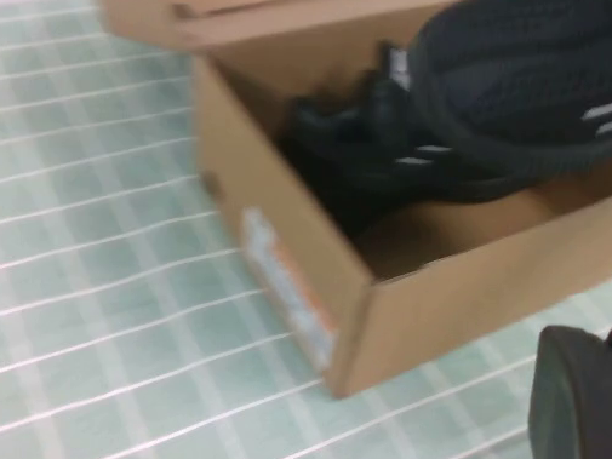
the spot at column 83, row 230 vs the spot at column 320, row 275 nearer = spot at column 320, row 275
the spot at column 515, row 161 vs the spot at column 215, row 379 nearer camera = spot at column 515, row 161
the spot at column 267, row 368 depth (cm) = 45.5
